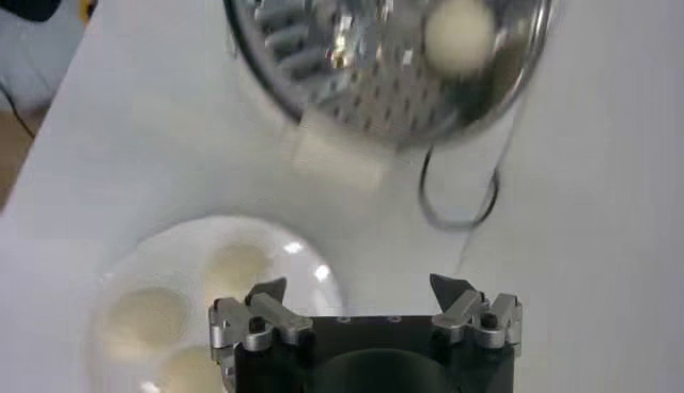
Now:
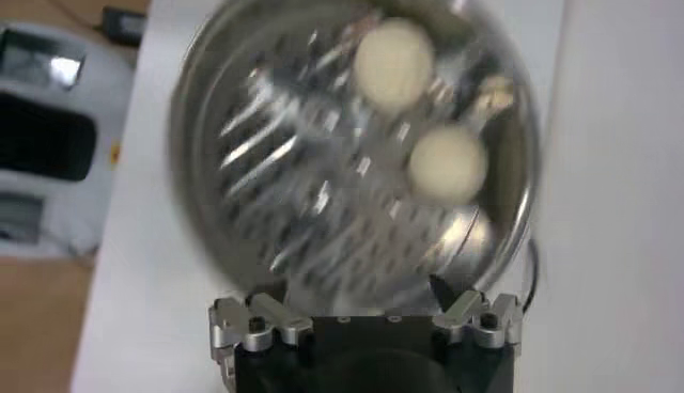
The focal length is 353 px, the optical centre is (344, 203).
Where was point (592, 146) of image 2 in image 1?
[572, 98]
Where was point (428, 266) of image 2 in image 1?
[427, 118]
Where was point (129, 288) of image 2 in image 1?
[106, 95]
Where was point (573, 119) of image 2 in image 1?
[562, 69]
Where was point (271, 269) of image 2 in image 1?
[284, 73]
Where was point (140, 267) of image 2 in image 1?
[123, 77]
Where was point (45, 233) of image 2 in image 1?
out of view
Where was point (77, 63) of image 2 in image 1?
out of view
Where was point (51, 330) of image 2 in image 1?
out of view
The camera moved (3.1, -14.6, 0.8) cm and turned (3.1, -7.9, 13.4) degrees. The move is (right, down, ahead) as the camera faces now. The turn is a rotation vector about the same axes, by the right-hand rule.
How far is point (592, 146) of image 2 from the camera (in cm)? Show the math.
In image 1: (572, 98)
Lens distortion: small
Corrected for the turn = (572, 98) rotated by (-3.1, 7.9, -13.4) degrees = (610, 49)
Disparity in y = 49 − 146 = -97 px
Pixels from centre = 49 − 203 = -154 px
Depth = (focal length × move down − pixels from centre × move ahead) ÷ disparity = (353 × (-14.6) − (-154) × 0.8) ÷ (-97) = (-5153.8 − (-123.2)) ÷ (-97) = -5030.6 ÷ (-97) = 51.9 cm
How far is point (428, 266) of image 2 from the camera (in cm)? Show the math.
In image 1: (427, 118)
Lens distortion: small
Corrected for the turn = (427, 118) rotated by (-3.1, 7.9, -13.4) degrees = (458, 112)
Disparity in y = 112 − 266 = -154 px
Pixels from centre = 112 − 203 = -91 px
Depth = (focal length × move down − pixels from centre × move ahead) ÷ disparity = (353 × (-14.6) − (-91) × 0.8) ÷ (-154) = (-5153.8 − (-72.8)) ÷ (-154) = -5081 ÷ (-154) = 33.0 cm
